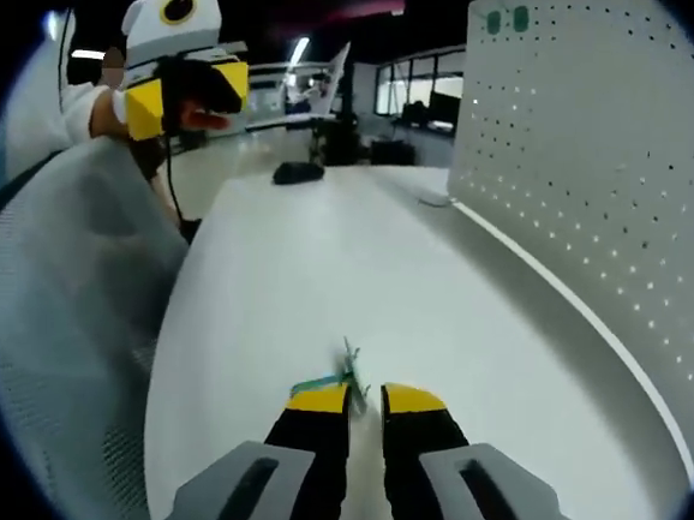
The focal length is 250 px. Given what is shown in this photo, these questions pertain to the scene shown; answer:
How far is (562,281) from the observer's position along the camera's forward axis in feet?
0.660

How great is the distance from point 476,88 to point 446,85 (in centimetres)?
468.3

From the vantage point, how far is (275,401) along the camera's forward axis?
0.409 feet

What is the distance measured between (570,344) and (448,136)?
7.641 feet

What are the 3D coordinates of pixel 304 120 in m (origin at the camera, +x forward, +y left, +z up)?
(0.641, 0.127, 0.395)

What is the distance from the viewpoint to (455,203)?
38.9cm

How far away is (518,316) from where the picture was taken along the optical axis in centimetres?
18.0

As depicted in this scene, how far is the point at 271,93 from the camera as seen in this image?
427.0 cm

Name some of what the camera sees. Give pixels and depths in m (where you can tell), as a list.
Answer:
- mounting plate (602,173)
- green hook assembly (352,375): 0.139 m

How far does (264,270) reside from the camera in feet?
0.745

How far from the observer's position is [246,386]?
13.1 cm

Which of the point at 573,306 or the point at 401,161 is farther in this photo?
the point at 401,161

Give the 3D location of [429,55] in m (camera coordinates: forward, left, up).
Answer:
(3.507, -1.468, 3.930)

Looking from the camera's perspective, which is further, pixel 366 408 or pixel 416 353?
pixel 416 353

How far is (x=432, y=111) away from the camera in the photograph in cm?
231.5

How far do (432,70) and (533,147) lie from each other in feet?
16.477

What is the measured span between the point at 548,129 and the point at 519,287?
180 millimetres

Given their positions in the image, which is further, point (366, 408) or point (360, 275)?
point (360, 275)
